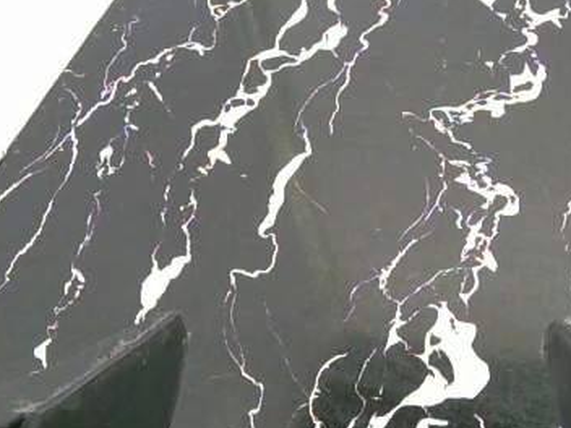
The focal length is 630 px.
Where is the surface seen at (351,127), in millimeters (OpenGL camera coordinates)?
(32, 41, -304)

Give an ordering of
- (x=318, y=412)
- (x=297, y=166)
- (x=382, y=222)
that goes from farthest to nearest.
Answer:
(x=297, y=166)
(x=382, y=222)
(x=318, y=412)

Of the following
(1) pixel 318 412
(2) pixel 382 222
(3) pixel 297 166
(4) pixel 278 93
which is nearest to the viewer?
(1) pixel 318 412

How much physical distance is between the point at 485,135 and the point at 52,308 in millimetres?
203

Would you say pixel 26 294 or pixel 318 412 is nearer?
pixel 318 412

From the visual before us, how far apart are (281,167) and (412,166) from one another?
6.0 cm

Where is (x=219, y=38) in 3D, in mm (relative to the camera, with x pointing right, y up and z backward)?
(-35, 96, -362)

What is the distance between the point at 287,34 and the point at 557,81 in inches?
5.70

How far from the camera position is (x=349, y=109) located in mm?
311

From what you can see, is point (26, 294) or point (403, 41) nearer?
point (26, 294)

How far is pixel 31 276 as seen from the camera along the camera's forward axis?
0.288 metres

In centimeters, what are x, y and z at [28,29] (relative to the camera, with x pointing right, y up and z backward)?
(-14.5, 10.4, -39.0)

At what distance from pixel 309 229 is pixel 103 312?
0.091 m

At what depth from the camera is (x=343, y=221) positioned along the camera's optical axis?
0.272 m

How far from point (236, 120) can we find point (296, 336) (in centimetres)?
12.4

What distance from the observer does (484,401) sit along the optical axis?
8.39 inches

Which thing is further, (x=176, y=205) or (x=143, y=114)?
(x=143, y=114)

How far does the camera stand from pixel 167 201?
29.8cm

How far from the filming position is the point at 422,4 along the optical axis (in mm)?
348

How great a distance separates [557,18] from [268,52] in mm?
153

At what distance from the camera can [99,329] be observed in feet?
0.867

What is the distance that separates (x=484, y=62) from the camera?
0.313 metres

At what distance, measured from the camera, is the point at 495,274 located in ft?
0.793
